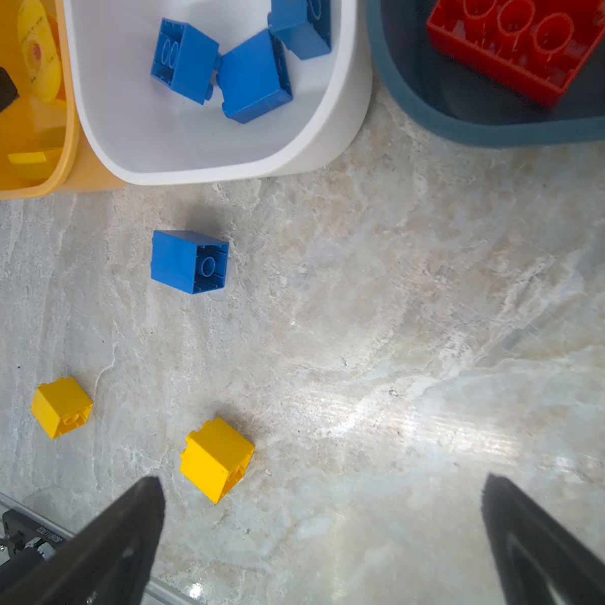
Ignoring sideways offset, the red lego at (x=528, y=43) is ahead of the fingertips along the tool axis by 11 cm.
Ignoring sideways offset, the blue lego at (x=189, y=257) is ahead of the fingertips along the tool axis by 15 cm.
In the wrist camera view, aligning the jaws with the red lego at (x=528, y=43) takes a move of 9 cm right and 11 cm up.
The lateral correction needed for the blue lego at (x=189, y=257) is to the left.
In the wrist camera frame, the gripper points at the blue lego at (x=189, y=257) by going up.
